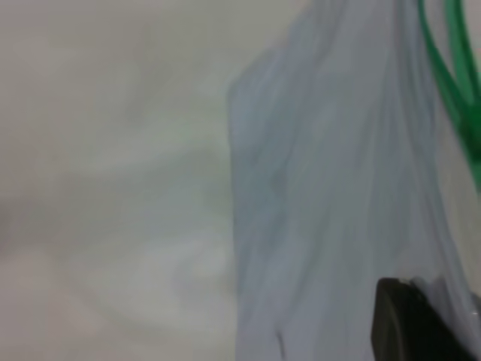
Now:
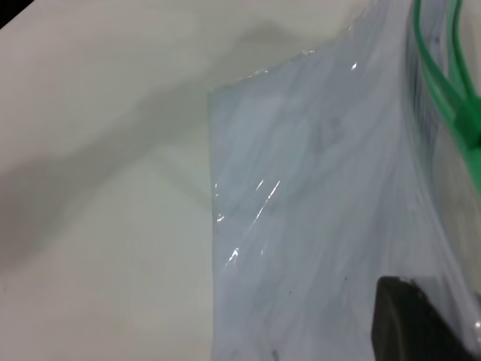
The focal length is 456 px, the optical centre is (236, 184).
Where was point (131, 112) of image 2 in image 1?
[89, 101]
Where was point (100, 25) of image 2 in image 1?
[66, 11]
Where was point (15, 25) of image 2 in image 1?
out of view
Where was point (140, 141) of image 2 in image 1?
[95, 130]
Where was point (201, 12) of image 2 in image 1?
[166, 16]
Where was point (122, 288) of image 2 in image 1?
[63, 265]
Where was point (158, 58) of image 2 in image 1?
[121, 53]
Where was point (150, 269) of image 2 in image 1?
[92, 250]
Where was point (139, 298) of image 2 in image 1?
[78, 275]
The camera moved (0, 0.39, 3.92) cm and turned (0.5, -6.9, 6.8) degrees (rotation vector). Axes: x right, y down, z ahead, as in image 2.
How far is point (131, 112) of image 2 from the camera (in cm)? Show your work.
Same point in image 1: (89, 101)
Lens distortion: small
Without the rotation = (89, 101) rotated by (-0.5, 6.9, -6.8) degrees = (140, 122)
Disparity in y = 122 - 112 = 10 px
Pixels from centre = 122 - 184 = -62 px
Depth = (focal length × move down - pixels from centre × move ahead) / disparity = (456 × 0.39 - (-62) × 3.92) / 10 = (177.84 - (-243.04)) / 10 = 420.88 / 10 = 42.1 cm
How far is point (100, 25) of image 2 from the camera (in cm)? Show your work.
Same point in image 1: (66, 11)
Lens distortion: small
Without the rotation = (66, 11) rotated by (-0.5, 6.9, -6.8) degrees = (108, 39)
Disparity in y = 39 - 25 = 14 px
Pixels from centre = 39 - 184 = -145 px
Depth = (focal length × move down - pixels from centre × move ahead) / disparity = (456 × 0.39 - (-145) × 3.92) / 14 = (177.84 - (-568.4)) / 14 = 746.24 / 14 = 53.3 cm
